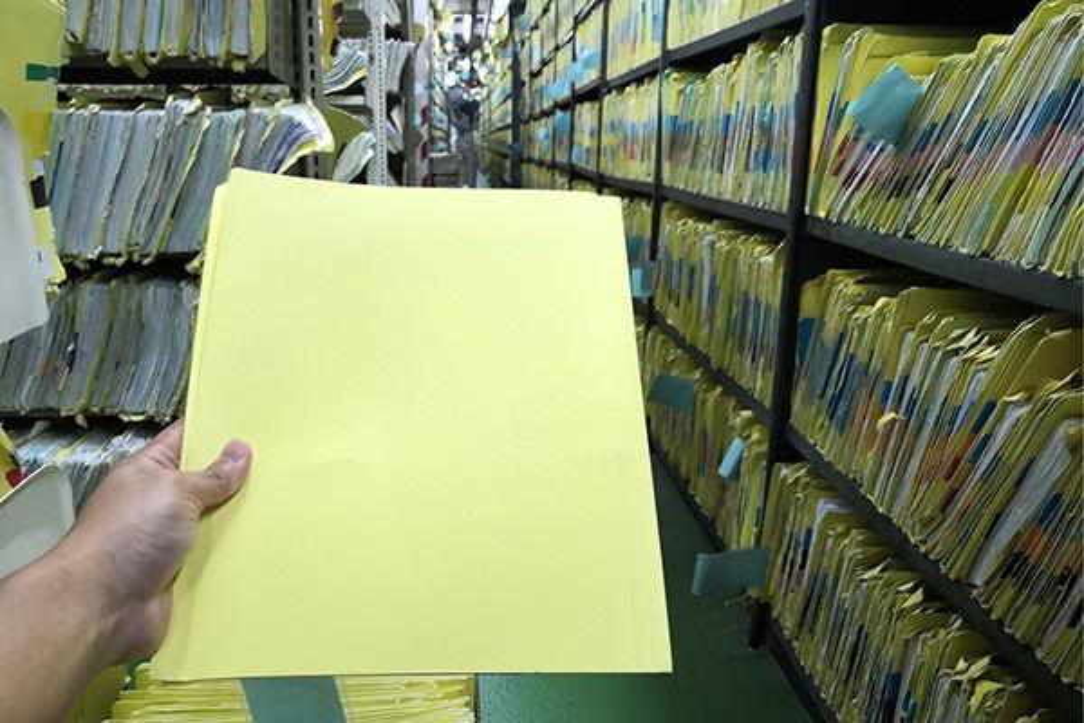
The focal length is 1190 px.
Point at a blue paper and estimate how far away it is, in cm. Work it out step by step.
Position in the image: (886, 105)
Edges: (868, 131), (907, 75)
Apparent span = sqrt((907 - 868)^2 + (131 - 75)^2) = 68 px
True span: about 7.0 cm
Distance from the camera = focal length * true span / apparent span = 1190 * 7.0 / 68 = 122.5 cm
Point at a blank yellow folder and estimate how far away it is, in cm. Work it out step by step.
Position in the image: (420, 440)
Edges: (380, 190), (456, 671)
Apparent span = sqrt((456 - 380)^2 + (671 - 190)^2) = 487 px
True span: about 31.5 cm
Distance from the camera = focal length * true span / apparent span = 1190 * 31.5 / 487 = 77.0 cm
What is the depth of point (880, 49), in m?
1.32
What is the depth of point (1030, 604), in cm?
101.7
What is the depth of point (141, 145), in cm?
158.5
